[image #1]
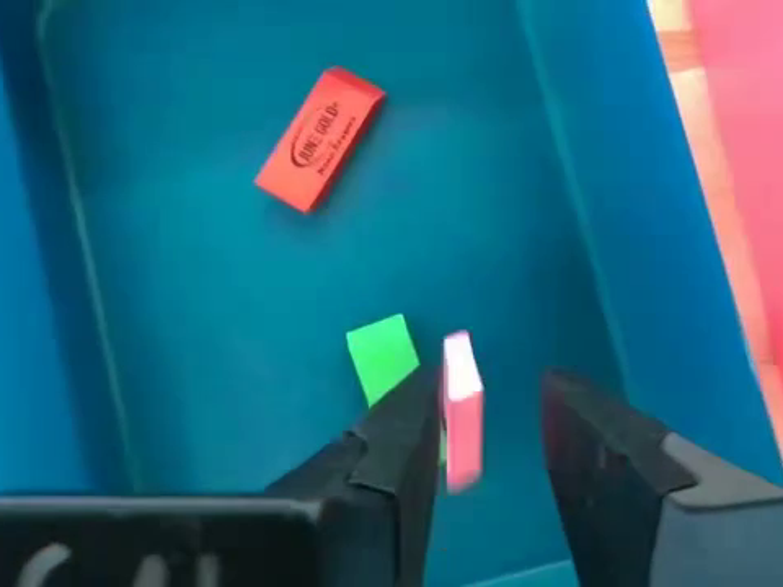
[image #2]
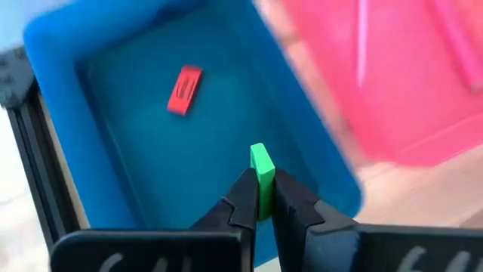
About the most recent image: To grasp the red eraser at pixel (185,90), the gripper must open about 2.2cm.
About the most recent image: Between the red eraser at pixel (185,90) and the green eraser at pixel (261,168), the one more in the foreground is the green eraser.
